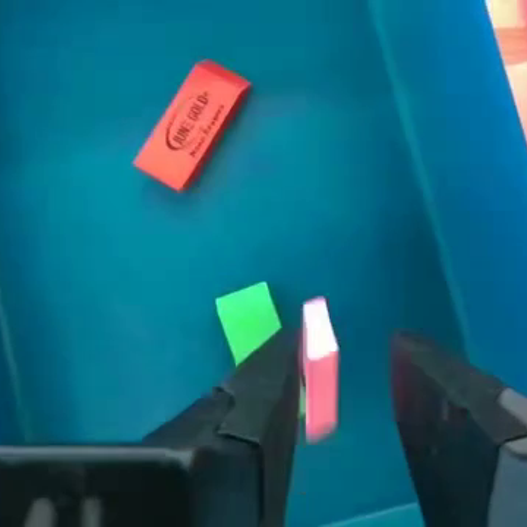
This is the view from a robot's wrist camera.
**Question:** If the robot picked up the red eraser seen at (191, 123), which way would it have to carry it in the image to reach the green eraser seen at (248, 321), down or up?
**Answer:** down

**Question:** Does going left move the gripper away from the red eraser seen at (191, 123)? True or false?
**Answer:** false

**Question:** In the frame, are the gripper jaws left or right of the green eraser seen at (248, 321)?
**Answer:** right

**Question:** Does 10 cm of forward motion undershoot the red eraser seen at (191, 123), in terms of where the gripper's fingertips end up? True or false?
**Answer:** false

